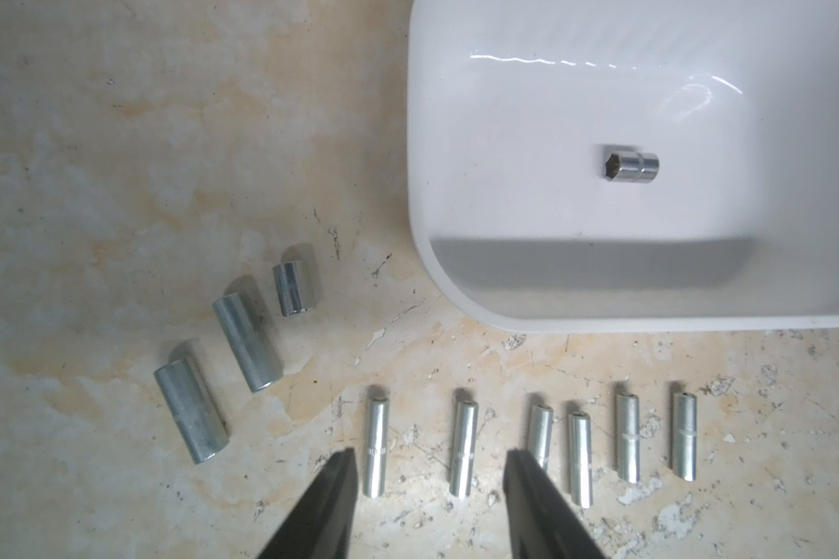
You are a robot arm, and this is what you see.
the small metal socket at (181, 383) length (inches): 2
